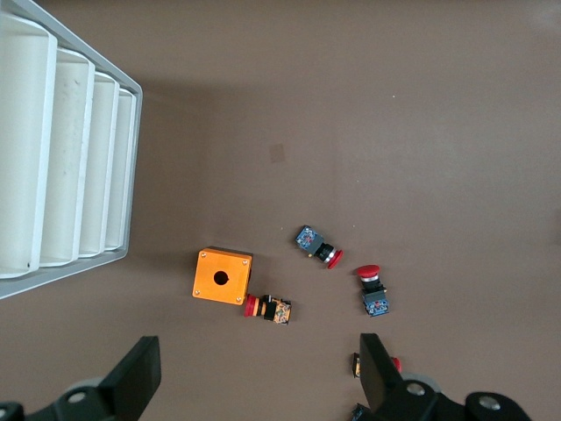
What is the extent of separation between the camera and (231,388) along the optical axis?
1.906 ft

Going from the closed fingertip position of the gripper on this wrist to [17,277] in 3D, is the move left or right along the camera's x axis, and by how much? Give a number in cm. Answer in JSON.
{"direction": "left", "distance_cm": 26.4}

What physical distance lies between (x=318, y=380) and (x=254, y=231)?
277 millimetres

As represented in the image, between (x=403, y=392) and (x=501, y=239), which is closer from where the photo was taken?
(x=403, y=392)

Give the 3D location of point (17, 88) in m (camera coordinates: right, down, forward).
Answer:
(-0.267, -0.127, 0.339)

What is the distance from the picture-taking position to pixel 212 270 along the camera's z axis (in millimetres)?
514

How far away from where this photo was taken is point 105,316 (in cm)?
57.6

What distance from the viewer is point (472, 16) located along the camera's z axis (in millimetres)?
551

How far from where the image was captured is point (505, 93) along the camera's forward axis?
55.7 cm

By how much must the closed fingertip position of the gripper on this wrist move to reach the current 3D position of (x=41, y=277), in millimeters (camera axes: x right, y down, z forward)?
(-253, 7, 203)

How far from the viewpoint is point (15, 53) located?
1.103 ft

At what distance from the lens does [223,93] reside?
0.560 m

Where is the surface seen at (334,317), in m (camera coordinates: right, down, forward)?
(0.087, 0.174, 0.575)

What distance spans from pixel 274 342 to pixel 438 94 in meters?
0.498

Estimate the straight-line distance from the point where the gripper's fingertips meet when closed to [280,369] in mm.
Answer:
462

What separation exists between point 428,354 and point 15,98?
2.205 feet

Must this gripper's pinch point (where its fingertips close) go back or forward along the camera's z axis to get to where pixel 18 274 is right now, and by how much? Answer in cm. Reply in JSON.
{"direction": "forward", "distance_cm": 18.0}

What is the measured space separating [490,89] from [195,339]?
0.649 meters

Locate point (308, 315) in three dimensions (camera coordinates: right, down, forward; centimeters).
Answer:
(4.4, 17.1, 57.5)

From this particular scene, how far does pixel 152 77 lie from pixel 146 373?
538 millimetres

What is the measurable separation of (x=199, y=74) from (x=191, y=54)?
0.035 m

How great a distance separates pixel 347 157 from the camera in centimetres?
56.3

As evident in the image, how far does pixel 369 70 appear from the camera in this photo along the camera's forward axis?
1.826 feet

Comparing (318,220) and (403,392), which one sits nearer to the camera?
(403,392)

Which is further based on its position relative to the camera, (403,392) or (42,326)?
(42,326)
